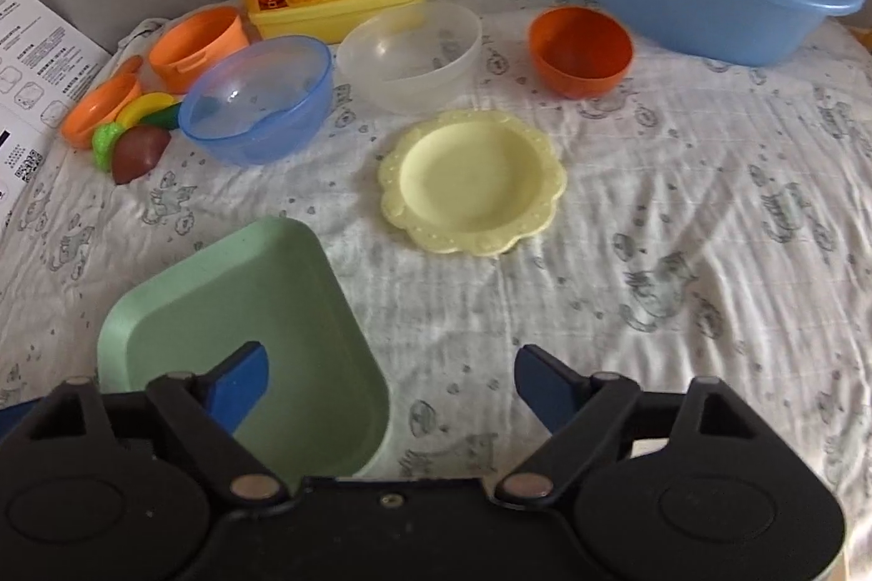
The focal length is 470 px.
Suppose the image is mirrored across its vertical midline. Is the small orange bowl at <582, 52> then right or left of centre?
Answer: left
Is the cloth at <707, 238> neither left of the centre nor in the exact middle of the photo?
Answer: yes
